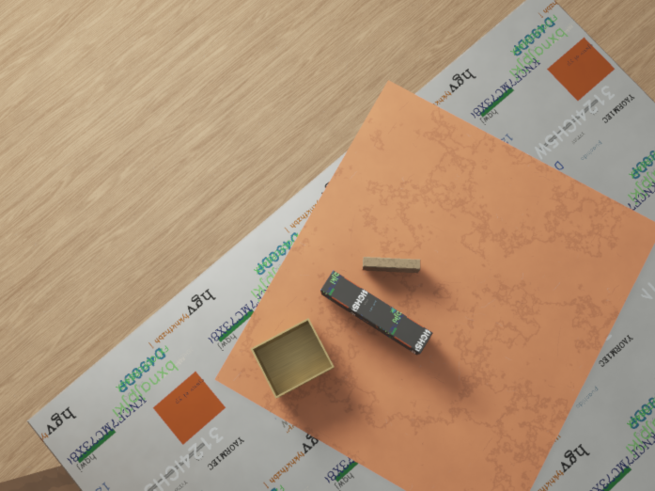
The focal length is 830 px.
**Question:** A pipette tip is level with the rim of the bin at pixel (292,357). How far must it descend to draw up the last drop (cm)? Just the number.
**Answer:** 4.1

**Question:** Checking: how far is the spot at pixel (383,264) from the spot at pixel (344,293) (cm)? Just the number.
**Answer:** 5.5

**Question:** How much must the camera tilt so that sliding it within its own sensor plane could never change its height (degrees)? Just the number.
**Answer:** 10

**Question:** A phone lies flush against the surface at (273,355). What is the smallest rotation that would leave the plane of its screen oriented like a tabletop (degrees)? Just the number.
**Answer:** 0

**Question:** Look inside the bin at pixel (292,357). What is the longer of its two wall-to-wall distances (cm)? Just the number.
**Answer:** 6.5

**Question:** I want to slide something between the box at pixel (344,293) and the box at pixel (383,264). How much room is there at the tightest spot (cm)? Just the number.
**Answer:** 2.2

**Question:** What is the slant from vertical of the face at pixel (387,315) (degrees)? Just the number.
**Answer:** 90

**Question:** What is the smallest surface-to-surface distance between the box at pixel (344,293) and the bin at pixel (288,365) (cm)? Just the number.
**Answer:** 3.1

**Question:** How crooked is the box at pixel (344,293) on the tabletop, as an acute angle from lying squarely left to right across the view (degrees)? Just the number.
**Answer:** 32

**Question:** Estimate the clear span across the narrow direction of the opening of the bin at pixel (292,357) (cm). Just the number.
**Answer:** 5.4

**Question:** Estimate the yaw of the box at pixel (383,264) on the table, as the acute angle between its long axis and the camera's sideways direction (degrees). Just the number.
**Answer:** 3

